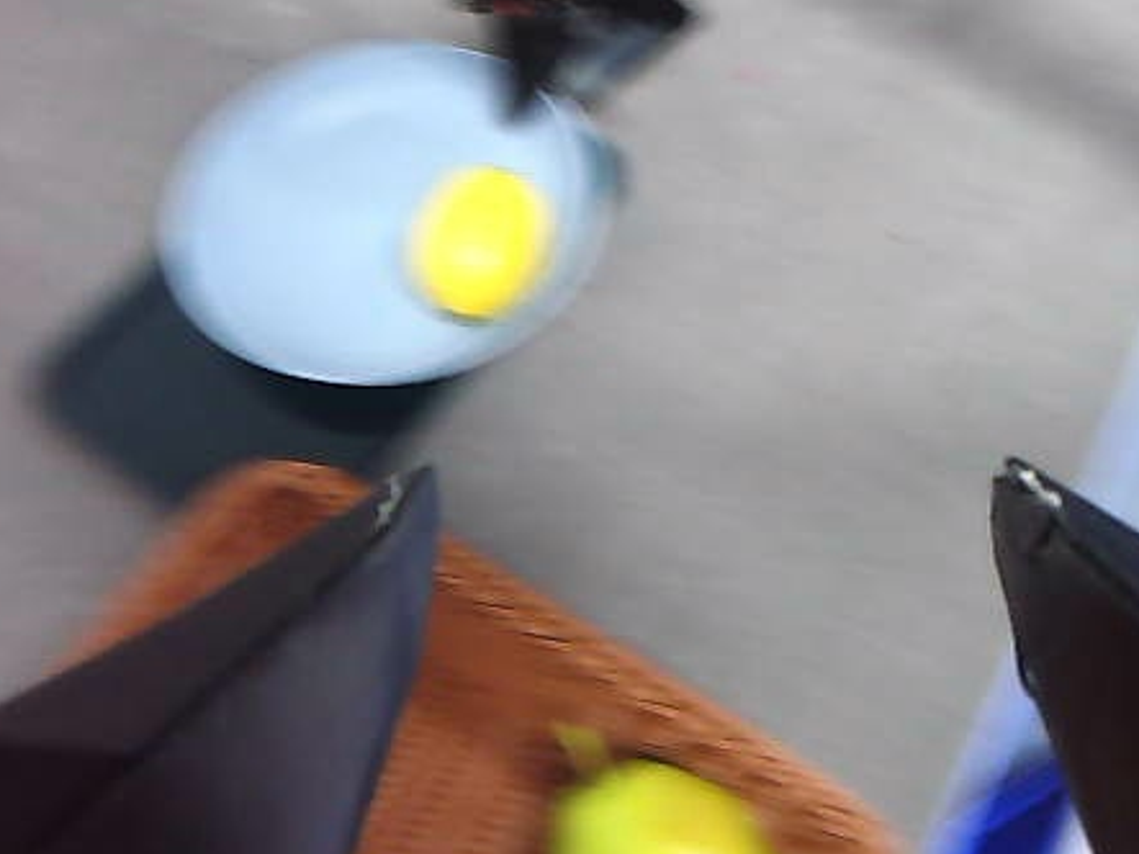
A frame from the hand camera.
Side to side, the width of the plate is about 24 centimetres.
The z-distance from the camera to the plate is 59 centimetres.
The straight-line distance between the basket at (523, 731) and the plate at (317, 240) is 27 centimetres.
From the lens, the basket is about 46 centimetres away.
